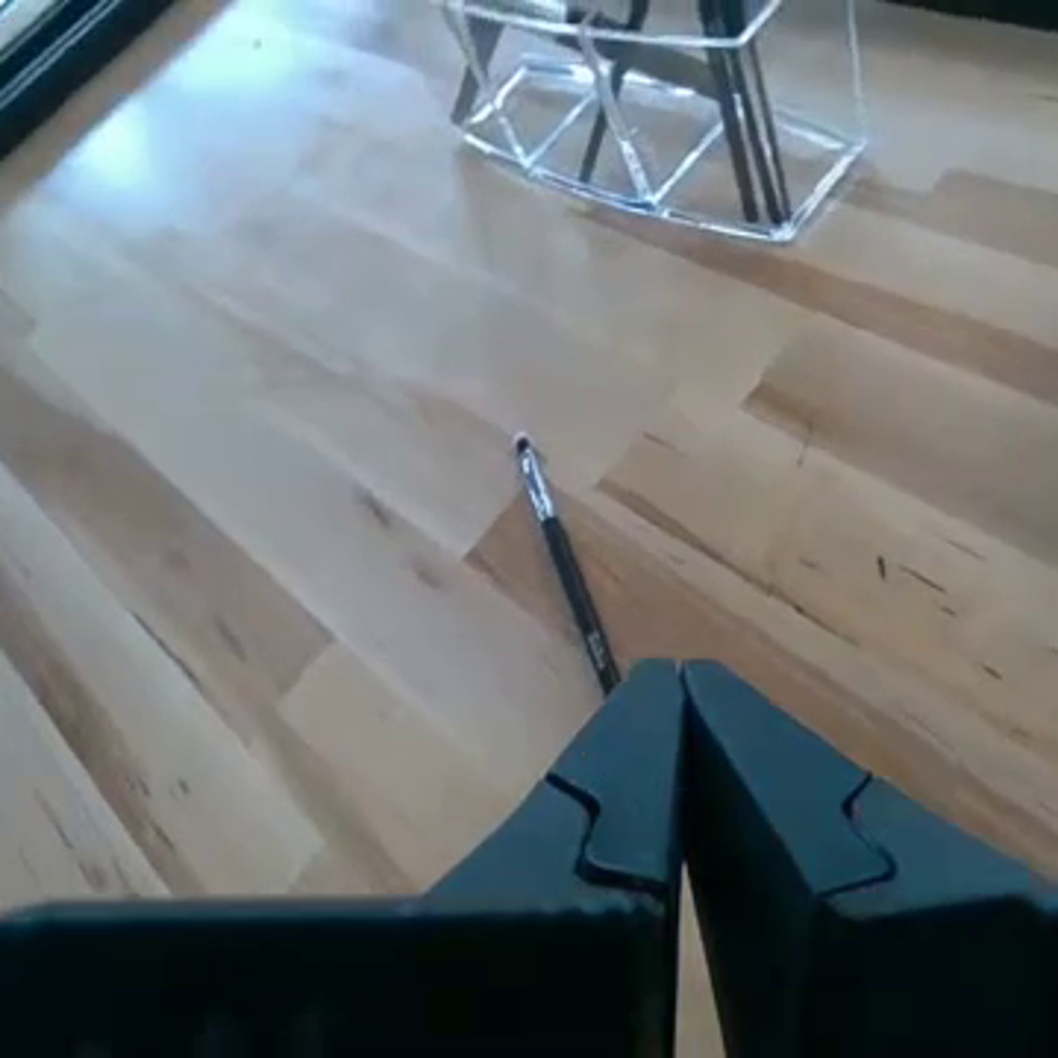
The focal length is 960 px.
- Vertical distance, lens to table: 24.5cm
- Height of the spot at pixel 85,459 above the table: 0.0cm
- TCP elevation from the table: 14.3cm
